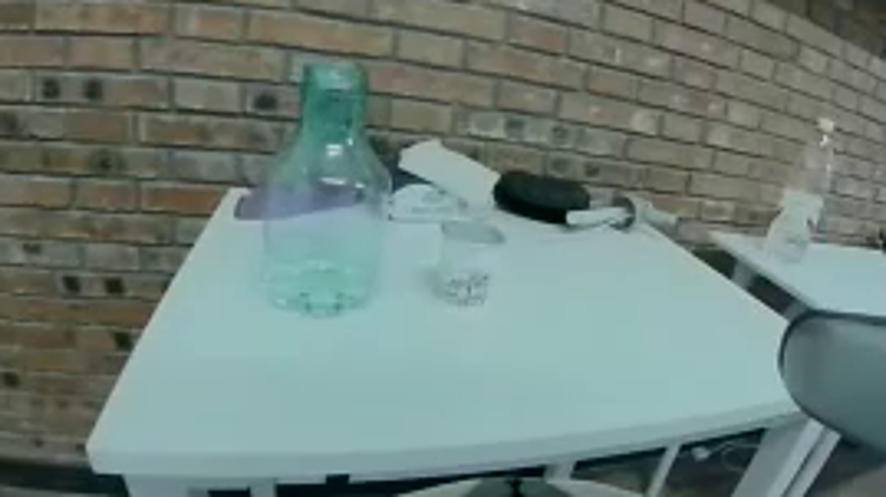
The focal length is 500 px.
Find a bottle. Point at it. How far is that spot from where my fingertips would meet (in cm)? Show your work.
Where the fingertips would meet: pixel (544, 472), depth ≈ 11.0 cm
Bottle: pixel (324, 195), depth ≈ 43.4 cm
Forward = object depth - fingertip depth = 43.4 - 11.0 = 32.4 cm
Right of the fingertips ≈ -17.6 cm
Down from the fingertips ≈ -9.7 cm
Distance = sqrt(forward^2 + right^2 + down^2) = sqrt(32.4^2 + (-17.6)^2 + (-9.7)^2) = 38.1 cm
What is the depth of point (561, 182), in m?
0.886
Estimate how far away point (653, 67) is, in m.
0.940
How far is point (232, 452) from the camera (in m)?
0.302
